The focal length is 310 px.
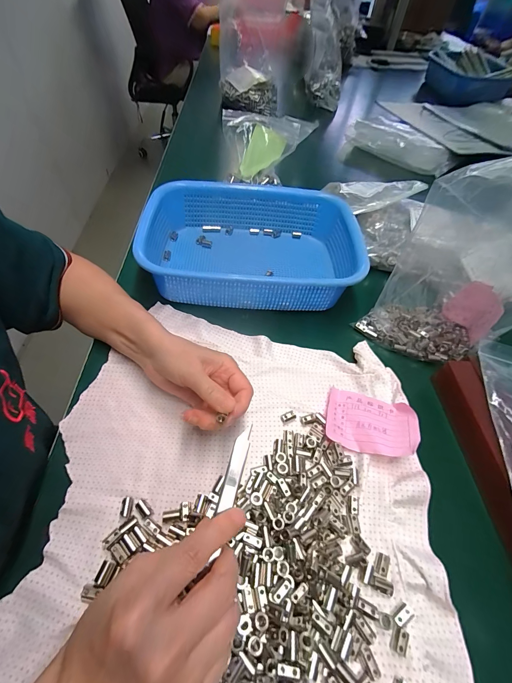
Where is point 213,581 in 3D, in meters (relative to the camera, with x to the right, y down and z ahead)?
(-0.024, 0.130, 0.167)

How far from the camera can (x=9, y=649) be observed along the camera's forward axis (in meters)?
0.204

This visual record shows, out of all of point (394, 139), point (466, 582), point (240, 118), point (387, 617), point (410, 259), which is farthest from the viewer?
point (394, 139)

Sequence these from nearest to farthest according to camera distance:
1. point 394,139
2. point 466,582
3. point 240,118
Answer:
point 466,582 → point 240,118 → point 394,139

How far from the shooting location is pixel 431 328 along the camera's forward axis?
1.339ft

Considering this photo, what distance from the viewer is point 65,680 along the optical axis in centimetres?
15.4

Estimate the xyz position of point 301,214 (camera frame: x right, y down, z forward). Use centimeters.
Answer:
(7.1, -20.3, 49.2)

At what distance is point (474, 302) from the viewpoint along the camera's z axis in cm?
37.6

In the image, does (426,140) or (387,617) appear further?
(426,140)

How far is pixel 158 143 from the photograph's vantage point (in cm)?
222.5

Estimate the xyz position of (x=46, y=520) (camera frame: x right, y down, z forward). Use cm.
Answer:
(-17.4, 14.9, 24.7)

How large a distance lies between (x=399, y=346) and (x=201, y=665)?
35.4cm

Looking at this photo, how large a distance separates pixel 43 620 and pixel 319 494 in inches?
8.79

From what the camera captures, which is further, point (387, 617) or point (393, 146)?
point (393, 146)

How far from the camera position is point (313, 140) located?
854mm

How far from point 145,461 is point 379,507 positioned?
0.217 meters

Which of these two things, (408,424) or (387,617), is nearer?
(387,617)

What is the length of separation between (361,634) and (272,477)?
0.394 feet

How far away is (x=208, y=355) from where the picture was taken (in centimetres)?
28.8

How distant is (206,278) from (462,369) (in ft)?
0.973

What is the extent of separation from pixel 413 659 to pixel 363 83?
62.25 inches

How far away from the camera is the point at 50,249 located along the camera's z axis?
1.080 ft

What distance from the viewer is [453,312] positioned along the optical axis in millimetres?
408
